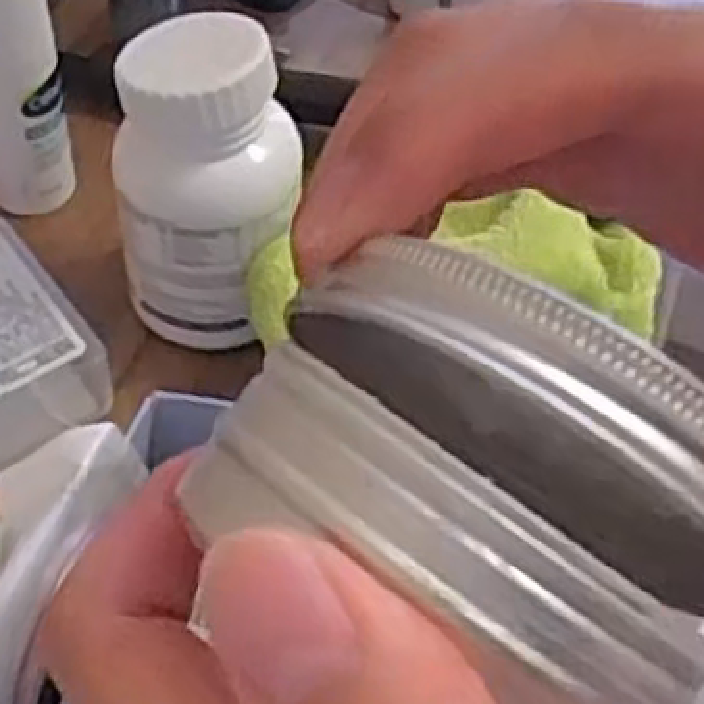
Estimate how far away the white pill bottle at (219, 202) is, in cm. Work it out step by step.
Edge pixels: (206, 13), (206, 353)
True size ≈ 11.8 cm
Size in pixels = 353 − 13 = 340 px
Focal length ≈ 1220 px
Depth = focal length × true size ÷ size in pixels = 1220 × 11.8 ÷ 340 = 42.3 cm
